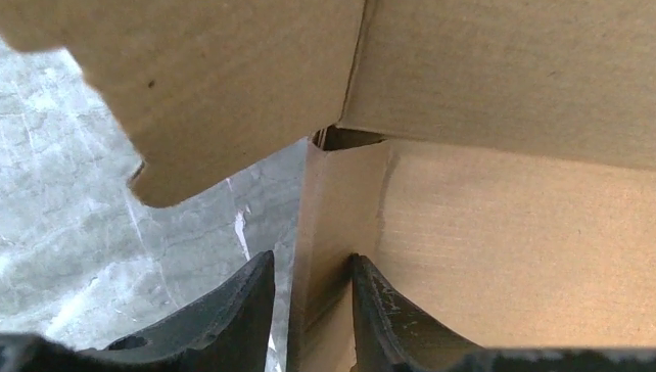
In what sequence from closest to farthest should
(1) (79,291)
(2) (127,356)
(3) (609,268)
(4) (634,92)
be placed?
(2) (127,356) → (4) (634,92) → (1) (79,291) → (3) (609,268)

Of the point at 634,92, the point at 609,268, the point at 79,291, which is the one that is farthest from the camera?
the point at 609,268

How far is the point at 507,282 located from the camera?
0.185m

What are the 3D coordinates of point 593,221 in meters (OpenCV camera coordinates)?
(0.106, 0.014, 0.173)

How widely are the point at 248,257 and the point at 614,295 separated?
0.154 meters

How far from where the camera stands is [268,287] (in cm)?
13.0

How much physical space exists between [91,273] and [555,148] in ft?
0.543

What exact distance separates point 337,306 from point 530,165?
9.0 cm

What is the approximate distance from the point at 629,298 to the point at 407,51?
15.1 cm

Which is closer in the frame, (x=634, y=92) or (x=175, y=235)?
(x=634, y=92)

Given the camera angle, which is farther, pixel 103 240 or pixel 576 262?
pixel 576 262

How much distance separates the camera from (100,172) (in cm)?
15.6

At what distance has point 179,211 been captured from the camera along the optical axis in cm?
16.3

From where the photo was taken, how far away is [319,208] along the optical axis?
12.3 centimetres

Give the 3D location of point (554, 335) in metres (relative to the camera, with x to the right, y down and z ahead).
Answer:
(0.099, 0.065, 0.188)

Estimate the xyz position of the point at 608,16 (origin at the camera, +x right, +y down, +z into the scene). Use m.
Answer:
(0.072, -0.043, 0.114)

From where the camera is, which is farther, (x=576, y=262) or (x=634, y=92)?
(x=576, y=262)

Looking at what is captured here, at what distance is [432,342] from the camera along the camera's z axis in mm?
75

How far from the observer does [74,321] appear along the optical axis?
0.158 meters

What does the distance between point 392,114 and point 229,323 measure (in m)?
0.074

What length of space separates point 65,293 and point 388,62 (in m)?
0.137

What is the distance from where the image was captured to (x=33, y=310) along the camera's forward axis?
0.505 feet

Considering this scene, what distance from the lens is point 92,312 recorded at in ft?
0.521
